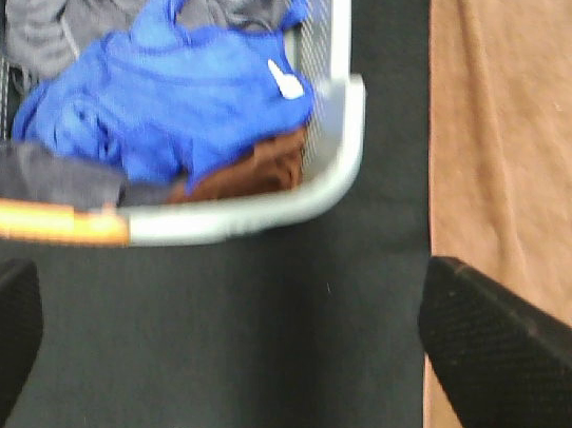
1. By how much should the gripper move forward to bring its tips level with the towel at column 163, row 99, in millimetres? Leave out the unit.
266
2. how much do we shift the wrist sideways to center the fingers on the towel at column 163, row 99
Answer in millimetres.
left 46
